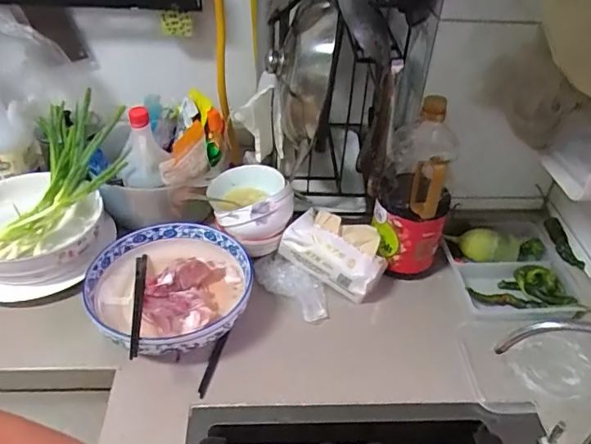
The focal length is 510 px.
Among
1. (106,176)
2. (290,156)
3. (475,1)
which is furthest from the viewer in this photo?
(290,156)

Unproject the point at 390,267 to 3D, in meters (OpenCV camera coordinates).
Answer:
(0.151, 0.072, 0.814)

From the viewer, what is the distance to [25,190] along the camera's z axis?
89.3 centimetres

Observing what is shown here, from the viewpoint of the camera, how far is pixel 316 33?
798 millimetres

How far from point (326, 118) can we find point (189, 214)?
35.8 cm

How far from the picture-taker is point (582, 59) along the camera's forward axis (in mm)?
628

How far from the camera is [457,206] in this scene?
3.049 feet

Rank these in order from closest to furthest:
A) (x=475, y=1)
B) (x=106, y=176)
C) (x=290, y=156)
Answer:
(x=475, y=1) → (x=106, y=176) → (x=290, y=156)

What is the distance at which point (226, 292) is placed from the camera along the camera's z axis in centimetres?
74.0

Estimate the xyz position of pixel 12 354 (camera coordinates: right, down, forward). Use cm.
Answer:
(-49.8, 23.3, 90.1)

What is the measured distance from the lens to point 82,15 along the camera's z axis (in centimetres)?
98.4

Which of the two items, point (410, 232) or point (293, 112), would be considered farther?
point (293, 112)

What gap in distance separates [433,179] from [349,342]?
0.26 metres

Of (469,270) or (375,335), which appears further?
(469,270)

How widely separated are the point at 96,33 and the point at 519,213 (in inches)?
35.05

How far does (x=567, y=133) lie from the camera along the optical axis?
731 millimetres

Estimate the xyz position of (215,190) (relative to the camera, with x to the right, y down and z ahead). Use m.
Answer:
(-0.130, -0.051, 0.831)

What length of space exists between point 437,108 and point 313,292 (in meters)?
0.33

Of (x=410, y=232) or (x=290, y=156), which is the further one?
(x=290, y=156)

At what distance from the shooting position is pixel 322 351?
71.8 cm

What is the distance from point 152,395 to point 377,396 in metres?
0.29

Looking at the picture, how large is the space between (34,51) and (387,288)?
0.78 m

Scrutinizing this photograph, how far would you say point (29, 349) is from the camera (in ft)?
2.95
